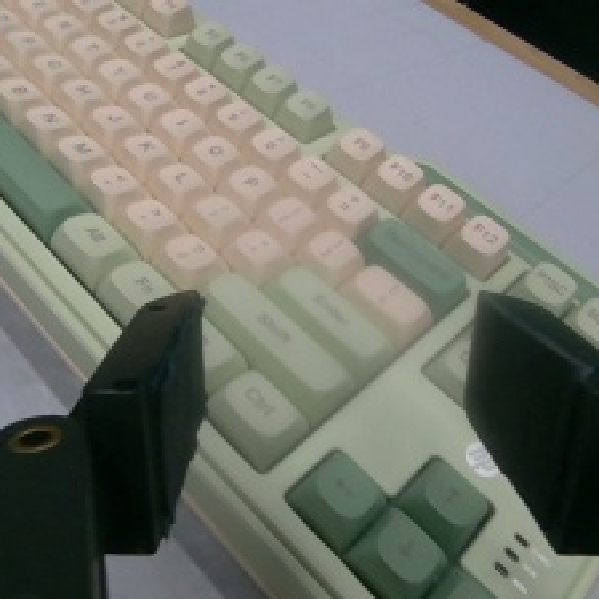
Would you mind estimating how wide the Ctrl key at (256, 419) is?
2.2 cm
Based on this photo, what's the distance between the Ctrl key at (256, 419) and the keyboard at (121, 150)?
10.9 cm
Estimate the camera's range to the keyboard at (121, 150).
19.6 cm
